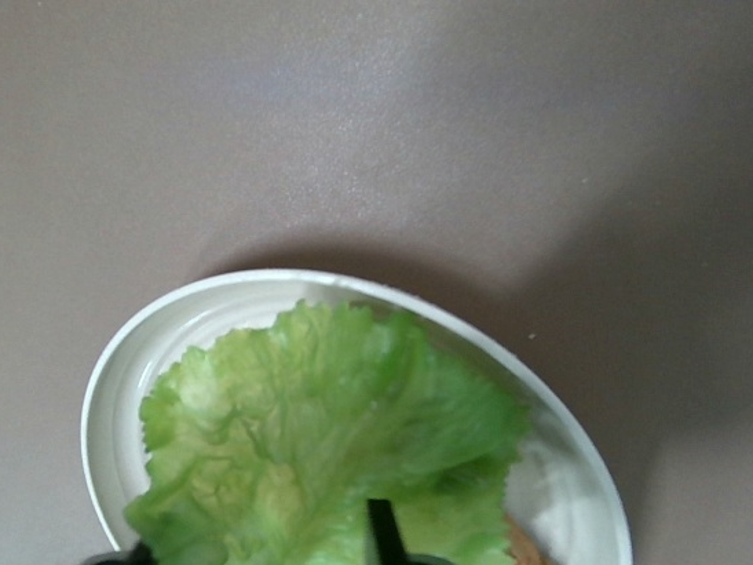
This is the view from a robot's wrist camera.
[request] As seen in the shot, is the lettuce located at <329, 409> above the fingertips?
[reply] Yes.
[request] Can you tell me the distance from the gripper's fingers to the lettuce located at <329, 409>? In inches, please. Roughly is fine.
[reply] About 2 inches from the lettuce located at <329, 409>.
